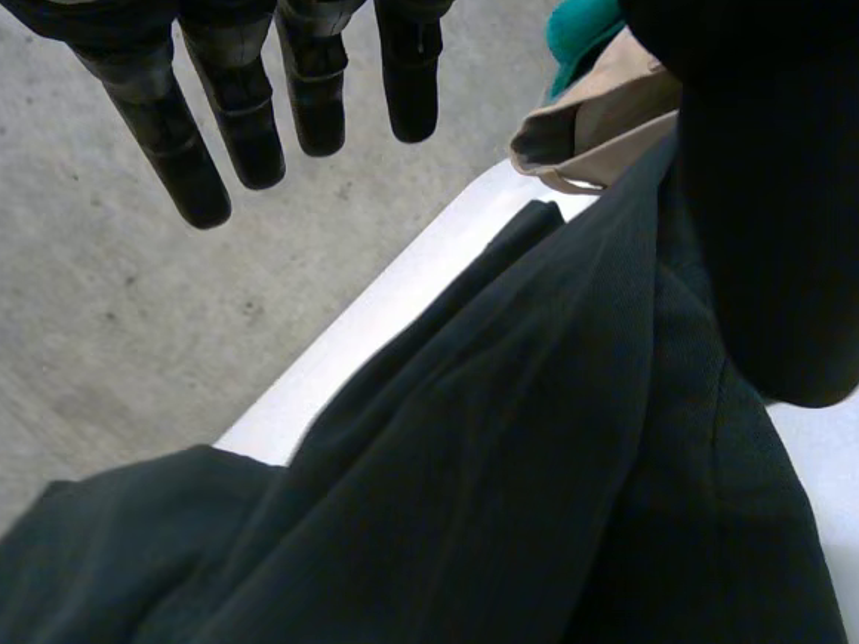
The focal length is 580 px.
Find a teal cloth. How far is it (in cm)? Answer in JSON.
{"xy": [585, 21], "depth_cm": 49.8}
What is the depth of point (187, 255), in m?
0.586
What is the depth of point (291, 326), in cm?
64.5
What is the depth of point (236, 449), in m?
0.488
